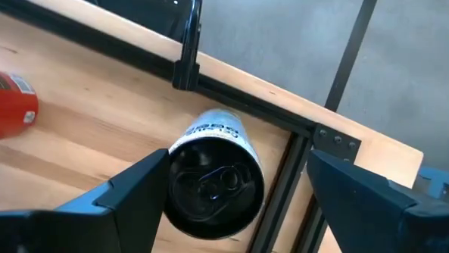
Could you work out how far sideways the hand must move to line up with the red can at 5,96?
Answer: left by 0.188 m
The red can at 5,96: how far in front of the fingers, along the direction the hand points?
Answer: 0.097 m
